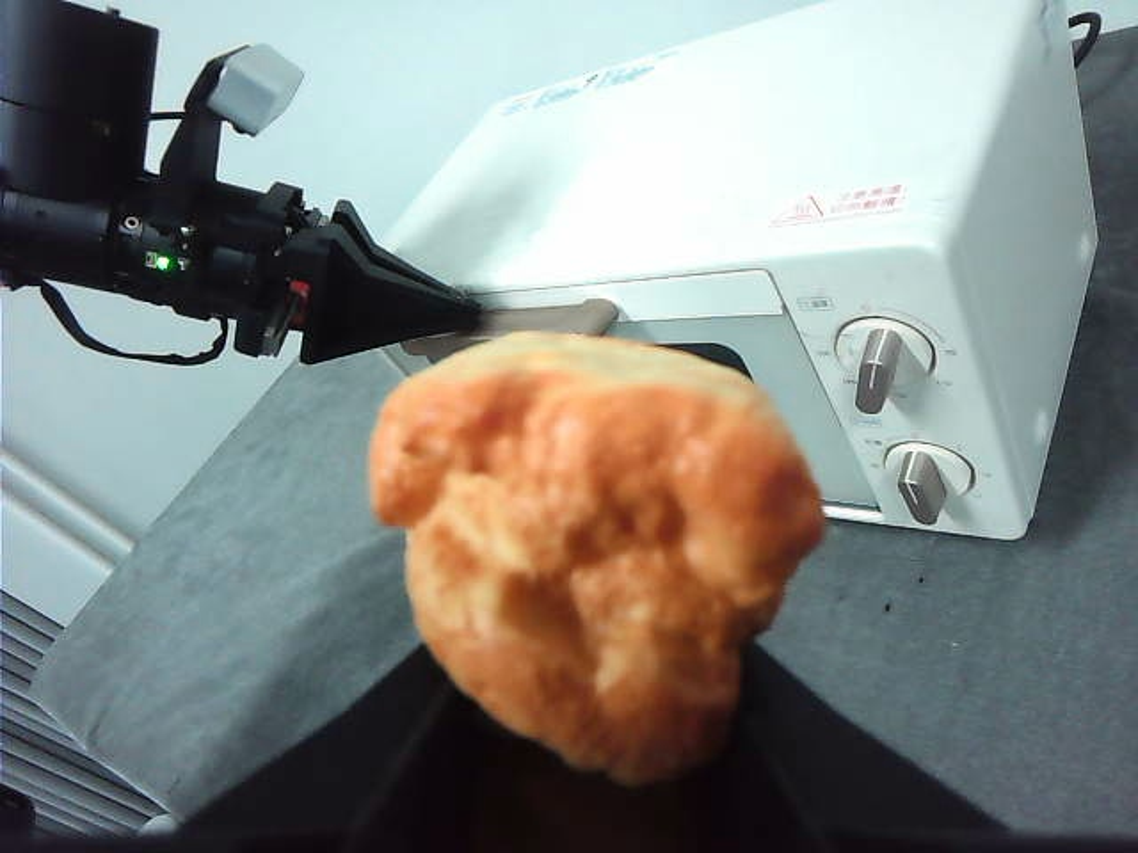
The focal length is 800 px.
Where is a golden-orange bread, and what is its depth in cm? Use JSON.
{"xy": [596, 551], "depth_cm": 7.7}
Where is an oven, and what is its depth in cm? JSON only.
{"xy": [856, 162], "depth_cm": 31.1}
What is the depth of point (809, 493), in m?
0.081
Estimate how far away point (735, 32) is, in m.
0.453
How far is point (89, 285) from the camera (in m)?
0.370
